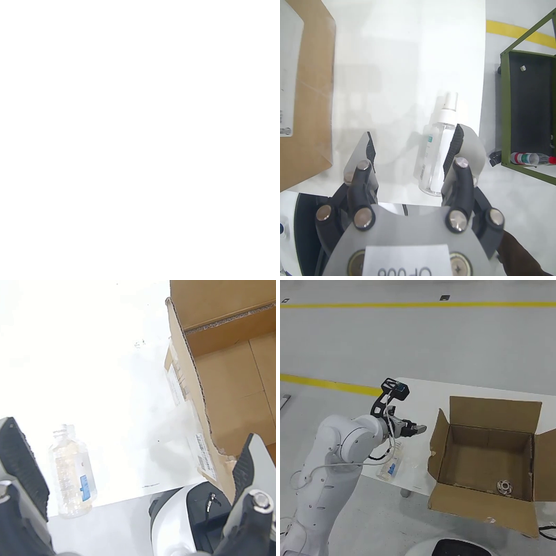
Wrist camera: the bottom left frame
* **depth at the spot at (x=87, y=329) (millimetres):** 485
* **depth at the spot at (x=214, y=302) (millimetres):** 290
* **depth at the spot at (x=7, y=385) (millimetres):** 484
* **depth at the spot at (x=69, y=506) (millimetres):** 438
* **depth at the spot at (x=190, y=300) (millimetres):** 279
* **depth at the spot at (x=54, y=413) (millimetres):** 481
